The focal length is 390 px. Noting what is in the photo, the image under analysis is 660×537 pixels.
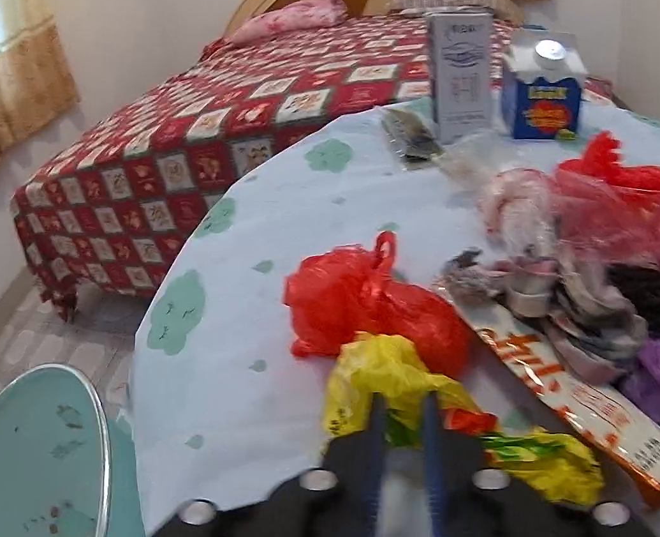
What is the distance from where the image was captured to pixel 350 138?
387 millimetres

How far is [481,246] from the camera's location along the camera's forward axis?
23.4cm

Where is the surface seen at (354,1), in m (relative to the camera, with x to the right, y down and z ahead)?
(0.070, -1.690, 2.077)

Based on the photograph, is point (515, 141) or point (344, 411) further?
point (515, 141)

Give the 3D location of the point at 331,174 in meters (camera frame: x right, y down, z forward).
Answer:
(-0.001, -0.081, 0.335)

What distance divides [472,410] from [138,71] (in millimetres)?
3048

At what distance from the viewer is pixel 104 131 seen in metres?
1.026

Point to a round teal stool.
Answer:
(29, 501)

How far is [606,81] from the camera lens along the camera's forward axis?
6.110 feet

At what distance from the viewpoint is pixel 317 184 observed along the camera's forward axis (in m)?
0.326

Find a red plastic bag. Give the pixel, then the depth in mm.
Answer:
(364, 296), 167 mm

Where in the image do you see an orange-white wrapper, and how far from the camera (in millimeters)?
(586, 405), 113 millimeters

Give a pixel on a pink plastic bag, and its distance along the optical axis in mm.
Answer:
[631, 207], 116 mm

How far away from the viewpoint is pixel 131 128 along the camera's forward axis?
0.881 metres

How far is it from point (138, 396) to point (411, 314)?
15.8cm

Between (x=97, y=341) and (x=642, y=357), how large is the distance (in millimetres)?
1503

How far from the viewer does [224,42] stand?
2.047 m

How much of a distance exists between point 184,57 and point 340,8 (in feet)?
4.256

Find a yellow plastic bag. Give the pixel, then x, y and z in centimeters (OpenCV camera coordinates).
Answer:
(382, 373), at (1.6, 3.3, 12.2)

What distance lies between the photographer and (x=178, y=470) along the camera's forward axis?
149 mm

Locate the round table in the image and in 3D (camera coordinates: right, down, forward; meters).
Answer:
(248, 393), at (-0.040, 0.058, 0.179)

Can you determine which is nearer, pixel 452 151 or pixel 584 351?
pixel 584 351

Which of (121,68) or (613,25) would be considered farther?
(121,68)
